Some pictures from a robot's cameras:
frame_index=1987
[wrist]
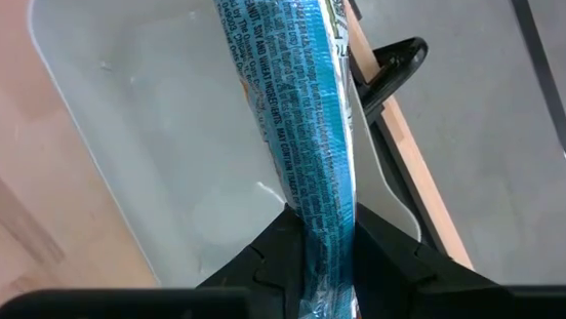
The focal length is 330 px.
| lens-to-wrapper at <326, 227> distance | 9 cm |
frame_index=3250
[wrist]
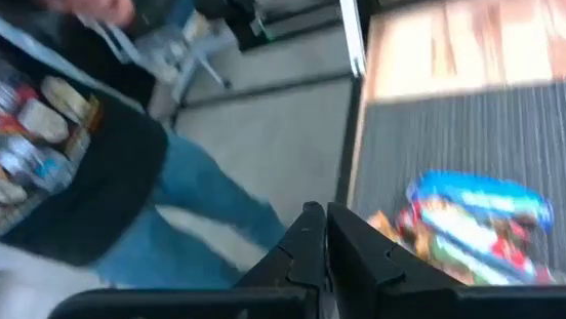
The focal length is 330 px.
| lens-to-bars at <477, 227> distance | 31 cm |
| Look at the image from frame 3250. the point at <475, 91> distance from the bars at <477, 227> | 19 cm |
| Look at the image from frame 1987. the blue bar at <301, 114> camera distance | 8 cm |
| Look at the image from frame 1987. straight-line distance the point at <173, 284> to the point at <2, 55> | 18 cm |
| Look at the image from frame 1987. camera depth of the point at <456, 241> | 29 cm |
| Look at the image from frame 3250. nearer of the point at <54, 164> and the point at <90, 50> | the point at <54, 164> |
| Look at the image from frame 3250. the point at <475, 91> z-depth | 41 cm |
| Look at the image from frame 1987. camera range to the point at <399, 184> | 26 cm |
